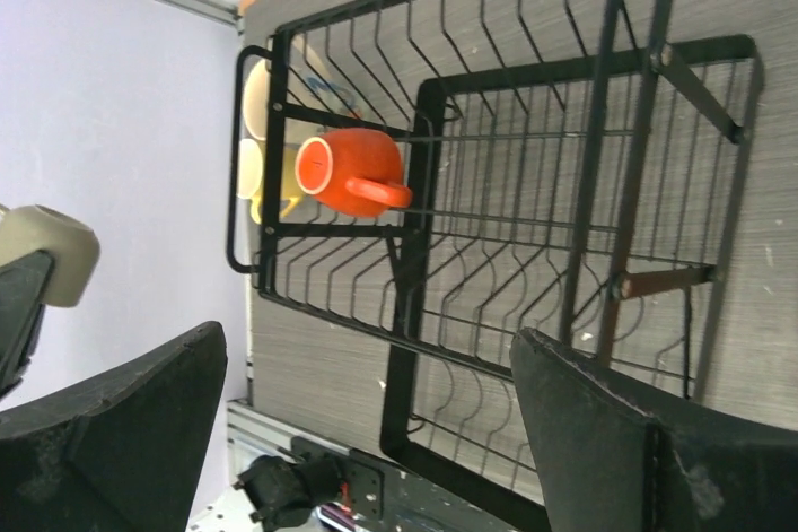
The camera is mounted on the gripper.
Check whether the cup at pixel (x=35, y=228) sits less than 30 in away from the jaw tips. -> Yes.
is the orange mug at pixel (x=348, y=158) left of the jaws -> Yes.
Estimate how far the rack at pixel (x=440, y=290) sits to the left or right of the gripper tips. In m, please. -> Right: 0.075 m.
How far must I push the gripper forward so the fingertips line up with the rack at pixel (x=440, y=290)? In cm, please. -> ~25.6 cm.
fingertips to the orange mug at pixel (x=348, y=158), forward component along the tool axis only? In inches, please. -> ~7.2 in.
